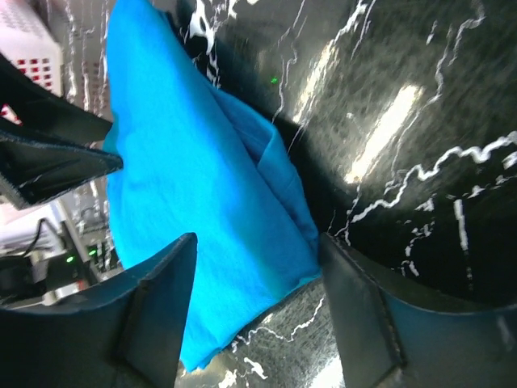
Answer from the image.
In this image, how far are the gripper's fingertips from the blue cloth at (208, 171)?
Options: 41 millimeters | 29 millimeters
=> 41 millimeters
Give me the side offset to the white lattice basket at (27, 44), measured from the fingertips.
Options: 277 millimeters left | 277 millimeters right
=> 277 millimeters left
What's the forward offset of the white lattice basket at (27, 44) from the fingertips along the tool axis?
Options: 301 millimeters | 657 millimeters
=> 301 millimeters
